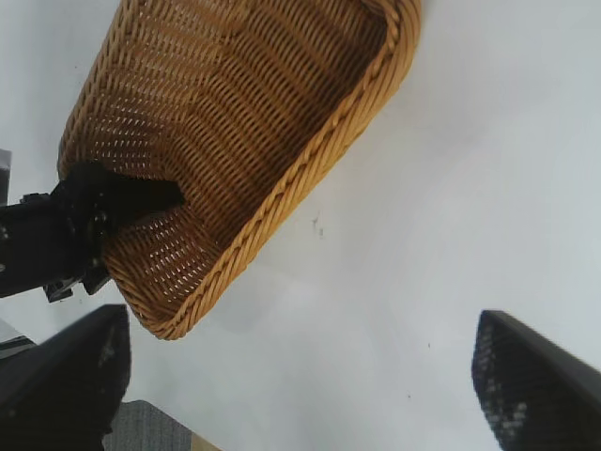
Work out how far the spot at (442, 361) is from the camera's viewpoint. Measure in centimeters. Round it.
That's 31 cm.
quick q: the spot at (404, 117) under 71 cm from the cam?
Yes
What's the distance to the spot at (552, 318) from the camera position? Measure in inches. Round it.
11 in.
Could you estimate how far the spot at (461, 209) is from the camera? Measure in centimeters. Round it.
It's roughly 30 cm from the lens.
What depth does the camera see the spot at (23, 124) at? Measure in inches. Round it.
22 in from the camera.
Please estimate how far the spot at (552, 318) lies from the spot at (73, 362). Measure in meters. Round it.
roughly 0.26 m
